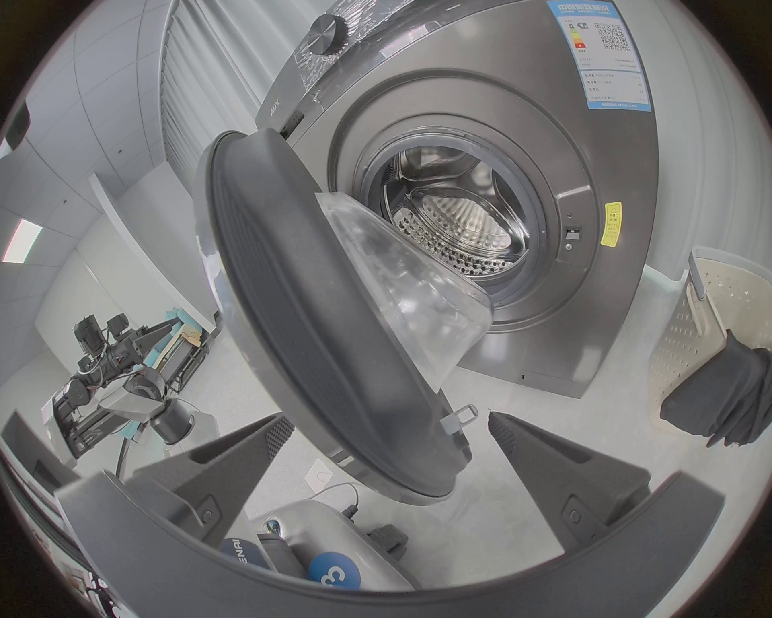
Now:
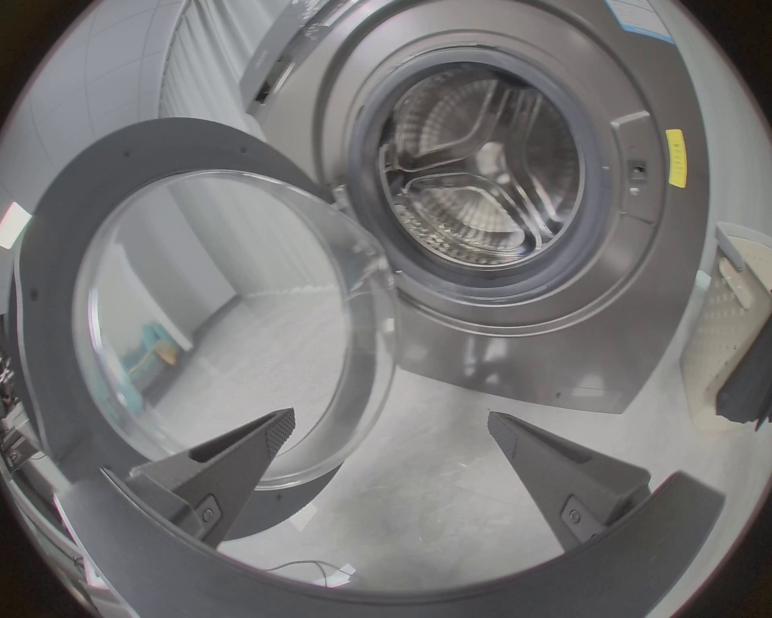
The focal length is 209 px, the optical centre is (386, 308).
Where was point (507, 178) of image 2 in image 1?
[495, 192]
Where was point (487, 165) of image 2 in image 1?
[480, 178]
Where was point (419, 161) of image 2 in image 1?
[420, 173]
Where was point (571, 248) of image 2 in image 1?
[522, 276]
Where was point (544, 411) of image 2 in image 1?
[515, 388]
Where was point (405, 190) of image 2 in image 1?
[409, 195]
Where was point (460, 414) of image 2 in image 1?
[450, 385]
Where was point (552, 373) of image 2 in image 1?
[516, 360]
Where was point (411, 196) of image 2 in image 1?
[413, 202]
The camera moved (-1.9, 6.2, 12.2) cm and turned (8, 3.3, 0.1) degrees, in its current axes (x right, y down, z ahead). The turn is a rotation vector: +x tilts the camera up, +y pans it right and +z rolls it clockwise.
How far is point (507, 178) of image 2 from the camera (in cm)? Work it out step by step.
Match in image 1: (495, 192)
Lens distortion: too large to triangulate
Depth: about 38.1 cm
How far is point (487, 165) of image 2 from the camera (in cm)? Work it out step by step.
Match in image 1: (480, 178)
Lens distortion: too large to triangulate
Depth: about 38.9 cm
